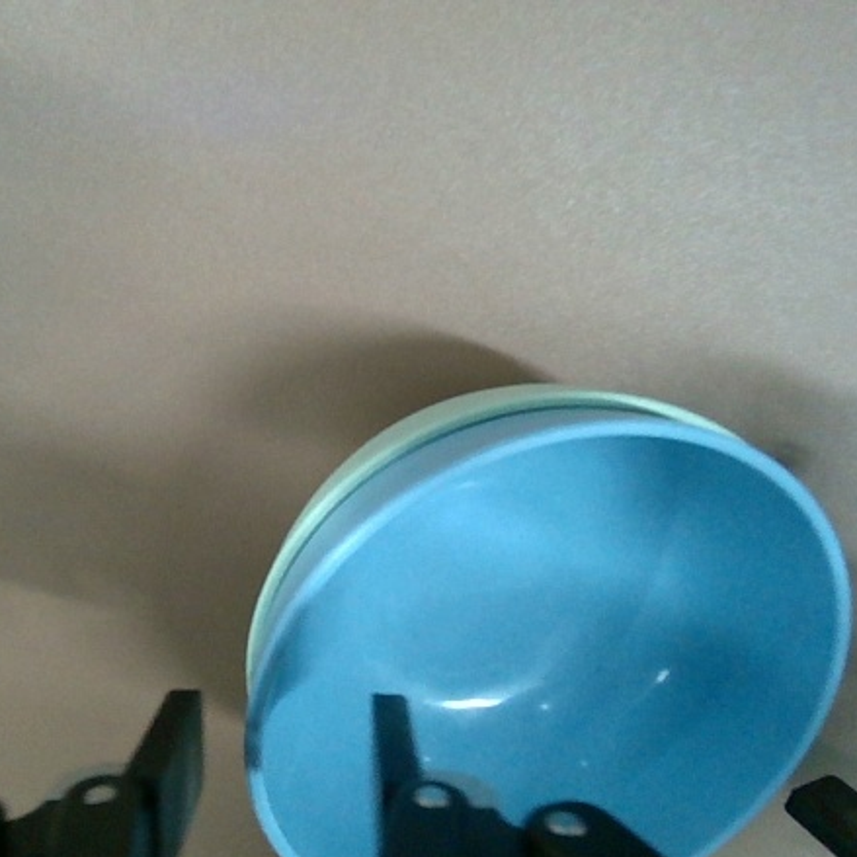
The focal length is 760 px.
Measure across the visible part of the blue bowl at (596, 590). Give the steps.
True size ~ 12.3 cm
Edges: (249, 672), (847, 596)
Apparent size = sqrt((847 - 249)**2 + (672 - 596)**2) = 603 px
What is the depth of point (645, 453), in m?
0.180
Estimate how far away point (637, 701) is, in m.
0.206
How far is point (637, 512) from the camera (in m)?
0.195
